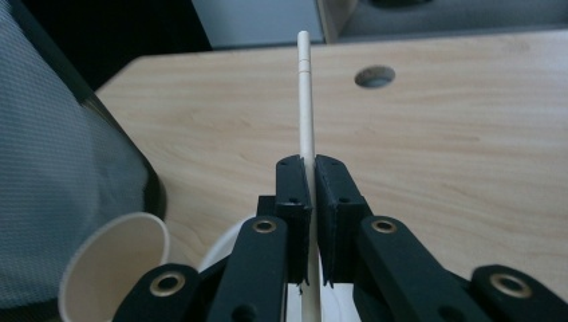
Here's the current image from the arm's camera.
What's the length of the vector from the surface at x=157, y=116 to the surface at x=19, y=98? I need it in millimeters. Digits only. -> 281
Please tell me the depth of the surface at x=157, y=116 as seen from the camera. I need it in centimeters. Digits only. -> 47
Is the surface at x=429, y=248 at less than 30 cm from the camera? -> yes
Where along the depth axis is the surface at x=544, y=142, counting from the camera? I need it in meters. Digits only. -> 0.25
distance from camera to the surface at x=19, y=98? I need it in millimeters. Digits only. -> 191
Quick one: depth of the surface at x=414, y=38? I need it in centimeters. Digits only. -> 146
